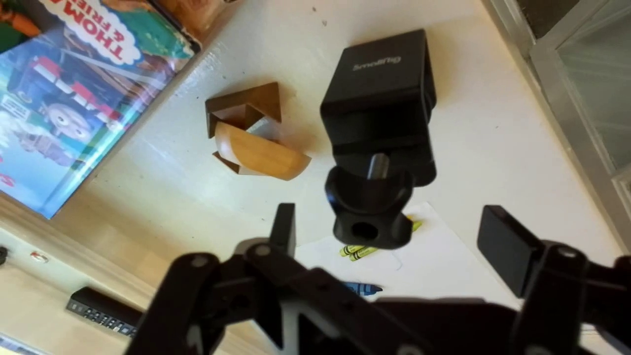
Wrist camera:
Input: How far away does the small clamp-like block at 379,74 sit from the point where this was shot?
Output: Roughly 6.7 inches.
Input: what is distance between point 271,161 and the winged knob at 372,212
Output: Roughly 5.2 inches.
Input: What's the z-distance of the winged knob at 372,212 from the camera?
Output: Roughly 5.2 inches.
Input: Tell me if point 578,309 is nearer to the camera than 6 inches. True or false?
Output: True.
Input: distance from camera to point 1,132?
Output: Roughly 9.8 inches.
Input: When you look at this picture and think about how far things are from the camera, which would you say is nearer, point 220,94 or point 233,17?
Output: Point 233,17.
